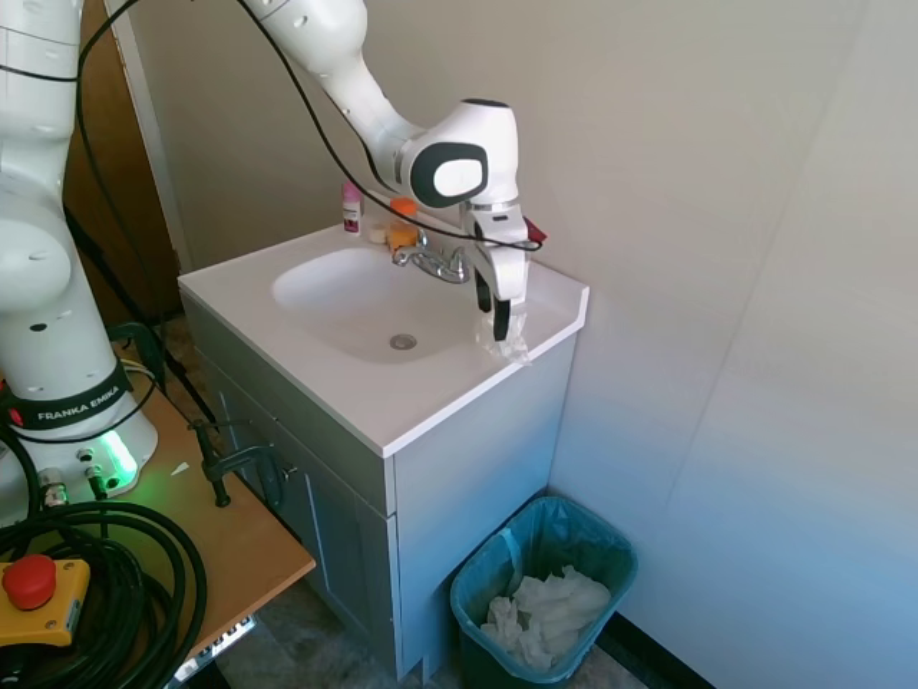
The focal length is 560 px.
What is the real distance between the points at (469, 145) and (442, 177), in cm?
5.5
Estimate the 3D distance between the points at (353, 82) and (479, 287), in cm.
36.4
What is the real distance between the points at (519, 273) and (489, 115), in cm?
20.9
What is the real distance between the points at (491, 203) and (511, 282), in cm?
11.3
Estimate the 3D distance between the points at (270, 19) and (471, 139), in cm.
26.7
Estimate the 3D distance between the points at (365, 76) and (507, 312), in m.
0.377
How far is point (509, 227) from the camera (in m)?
0.766
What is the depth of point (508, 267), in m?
0.776
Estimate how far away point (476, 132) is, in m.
0.729
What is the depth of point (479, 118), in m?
0.726
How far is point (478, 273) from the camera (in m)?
0.925
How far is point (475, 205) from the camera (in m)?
0.789
